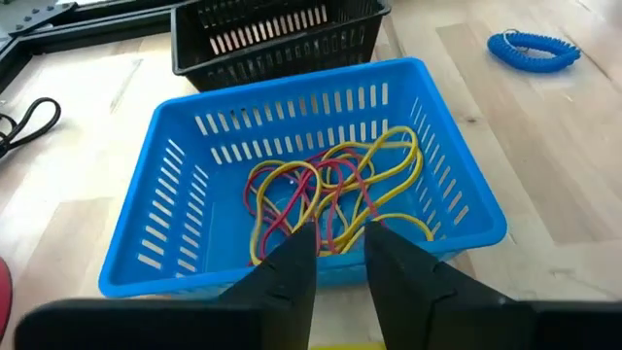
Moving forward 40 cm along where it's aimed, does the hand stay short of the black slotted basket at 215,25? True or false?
False.
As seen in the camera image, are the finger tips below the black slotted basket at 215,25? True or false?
True.
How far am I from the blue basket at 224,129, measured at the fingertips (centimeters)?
12.0 cm.
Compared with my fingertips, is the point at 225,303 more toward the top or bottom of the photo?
Bottom.
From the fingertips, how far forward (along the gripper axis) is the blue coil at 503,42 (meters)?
0.174 m.
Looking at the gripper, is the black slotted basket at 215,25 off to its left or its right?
Left.
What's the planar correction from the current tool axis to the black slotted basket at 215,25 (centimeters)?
Left by 10.1 cm, up by 8.9 cm.
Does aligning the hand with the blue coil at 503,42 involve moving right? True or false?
True.
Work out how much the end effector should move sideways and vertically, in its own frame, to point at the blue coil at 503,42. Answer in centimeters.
Right by 14.0 cm, up by 7.2 cm.
